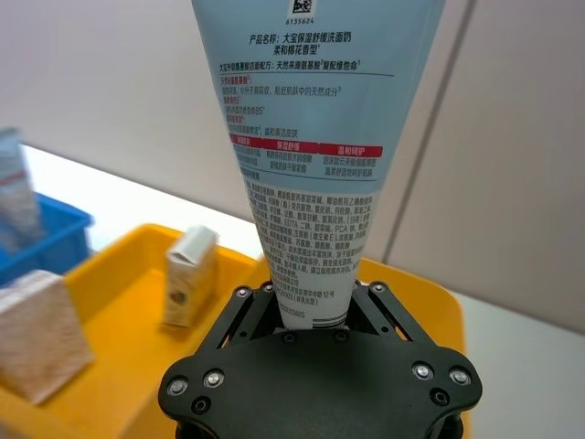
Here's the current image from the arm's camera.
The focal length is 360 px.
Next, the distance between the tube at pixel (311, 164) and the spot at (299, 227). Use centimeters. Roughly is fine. approx 2 centimeters
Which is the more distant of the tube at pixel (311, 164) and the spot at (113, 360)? The spot at (113, 360) sits farther back.
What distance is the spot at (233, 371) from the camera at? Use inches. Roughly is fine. It's about 4 inches away.
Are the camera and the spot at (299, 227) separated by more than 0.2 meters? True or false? false
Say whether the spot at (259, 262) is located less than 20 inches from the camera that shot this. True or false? true
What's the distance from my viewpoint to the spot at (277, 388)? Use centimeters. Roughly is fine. I'd estimate 10 centimeters.
